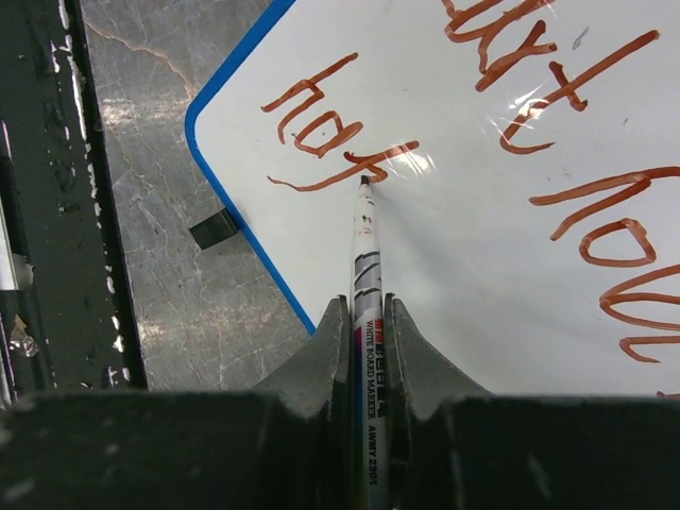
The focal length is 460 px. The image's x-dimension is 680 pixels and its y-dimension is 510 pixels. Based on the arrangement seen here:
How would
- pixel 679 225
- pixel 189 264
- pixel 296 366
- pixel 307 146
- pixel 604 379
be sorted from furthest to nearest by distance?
pixel 189 264
pixel 307 146
pixel 604 379
pixel 679 225
pixel 296 366

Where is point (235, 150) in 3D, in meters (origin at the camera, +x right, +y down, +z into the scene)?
(-0.047, -0.047, 0.213)

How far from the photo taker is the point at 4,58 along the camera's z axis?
0.246 metres

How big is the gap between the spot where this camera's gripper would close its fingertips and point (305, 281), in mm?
83

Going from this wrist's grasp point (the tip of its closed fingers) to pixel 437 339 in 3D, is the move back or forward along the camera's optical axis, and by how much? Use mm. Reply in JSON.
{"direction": "forward", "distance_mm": 47}

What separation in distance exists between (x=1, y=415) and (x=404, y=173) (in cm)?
25.1

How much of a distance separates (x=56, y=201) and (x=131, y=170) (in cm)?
4.2

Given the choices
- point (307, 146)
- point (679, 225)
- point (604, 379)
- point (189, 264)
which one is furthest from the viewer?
point (189, 264)

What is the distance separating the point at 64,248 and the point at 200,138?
102mm

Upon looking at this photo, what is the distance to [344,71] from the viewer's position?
0.165 metres

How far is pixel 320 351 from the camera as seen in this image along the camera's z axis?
96mm

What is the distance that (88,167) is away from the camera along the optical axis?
25.3 centimetres

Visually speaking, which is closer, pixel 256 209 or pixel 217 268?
pixel 256 209

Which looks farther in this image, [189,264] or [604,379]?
[189,264]

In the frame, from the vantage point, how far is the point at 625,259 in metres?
0.140

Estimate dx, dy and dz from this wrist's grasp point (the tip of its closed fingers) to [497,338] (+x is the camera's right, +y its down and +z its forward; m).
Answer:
(0.053, 0.016, 0.030)

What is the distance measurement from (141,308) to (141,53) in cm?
13.5

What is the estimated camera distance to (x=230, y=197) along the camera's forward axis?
0.229m

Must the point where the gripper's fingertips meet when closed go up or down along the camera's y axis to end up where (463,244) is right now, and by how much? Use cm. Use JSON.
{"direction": "up", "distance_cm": 2.1}

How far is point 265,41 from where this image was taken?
0.178 meters

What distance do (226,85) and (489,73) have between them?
0.113 meters

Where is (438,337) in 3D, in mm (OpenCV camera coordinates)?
(43, 36, 195)

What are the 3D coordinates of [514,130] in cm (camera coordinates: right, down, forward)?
(5.6, -4.0, 14.2)

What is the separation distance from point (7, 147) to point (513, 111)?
0.252 meters

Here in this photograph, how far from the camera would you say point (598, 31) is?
0.388 ft

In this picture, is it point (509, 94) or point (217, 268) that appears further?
point (217, 268)

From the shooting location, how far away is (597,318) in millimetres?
153
